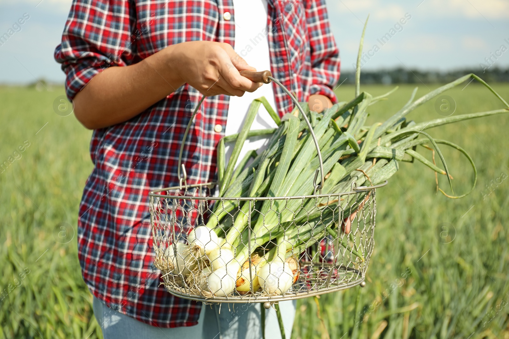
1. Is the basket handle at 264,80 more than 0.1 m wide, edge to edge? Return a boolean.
True
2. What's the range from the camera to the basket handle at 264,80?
89.0 cm.
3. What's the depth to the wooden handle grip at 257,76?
89.5 cm.
